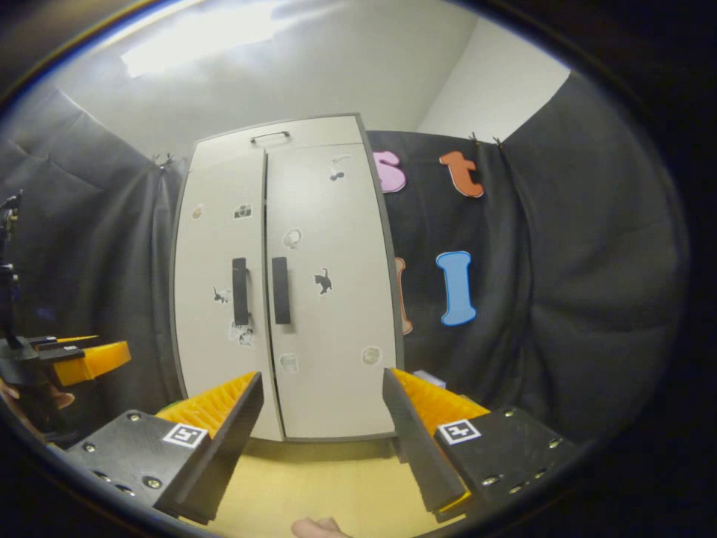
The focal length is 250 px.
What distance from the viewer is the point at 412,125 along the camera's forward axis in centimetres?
207.1

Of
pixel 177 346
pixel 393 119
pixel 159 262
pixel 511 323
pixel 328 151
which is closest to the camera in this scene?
pixel 177 346

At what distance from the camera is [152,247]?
662 mm

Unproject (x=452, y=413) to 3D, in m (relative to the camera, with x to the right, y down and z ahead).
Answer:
(0.048, 0.075, 0.087)

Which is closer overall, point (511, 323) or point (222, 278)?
point (222, 278)

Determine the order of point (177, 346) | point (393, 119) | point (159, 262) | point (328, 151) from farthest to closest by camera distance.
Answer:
point (393, 119) > point (159, 262) > point (328, 151) > point (177, 346)

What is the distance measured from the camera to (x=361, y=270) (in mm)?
483

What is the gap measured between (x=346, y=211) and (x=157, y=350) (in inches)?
33.95

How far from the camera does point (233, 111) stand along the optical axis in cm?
136.1

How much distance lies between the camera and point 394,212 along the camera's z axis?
89.3 cm

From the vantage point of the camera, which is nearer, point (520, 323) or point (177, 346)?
point (177, 346)

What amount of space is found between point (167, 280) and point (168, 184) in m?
0.53

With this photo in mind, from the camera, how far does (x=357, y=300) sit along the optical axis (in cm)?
47.1

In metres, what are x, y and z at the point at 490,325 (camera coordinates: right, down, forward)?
(0.565, 0.258, 0.877)

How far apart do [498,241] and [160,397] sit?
1.56m

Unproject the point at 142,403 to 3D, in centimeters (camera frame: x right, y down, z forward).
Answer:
(-78.5, 59.0, 47.4)

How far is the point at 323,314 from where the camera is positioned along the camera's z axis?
460mm

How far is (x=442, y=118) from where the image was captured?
1.66 m

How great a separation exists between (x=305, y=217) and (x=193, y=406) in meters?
0.47

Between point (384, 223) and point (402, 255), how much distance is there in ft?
1.22

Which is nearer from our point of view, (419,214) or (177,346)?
(177,346)

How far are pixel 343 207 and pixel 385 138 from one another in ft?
2.36

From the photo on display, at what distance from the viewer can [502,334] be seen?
879 mm
